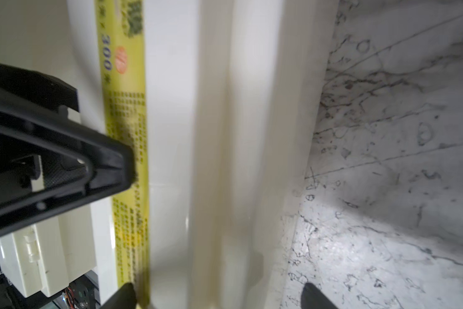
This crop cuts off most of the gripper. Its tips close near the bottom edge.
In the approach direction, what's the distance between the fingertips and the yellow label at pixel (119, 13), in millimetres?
About 22 millimetres, forward only.
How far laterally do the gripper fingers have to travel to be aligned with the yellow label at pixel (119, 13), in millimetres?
34 millimetres to the left to line up with the yellow label at pixel (119, 13).
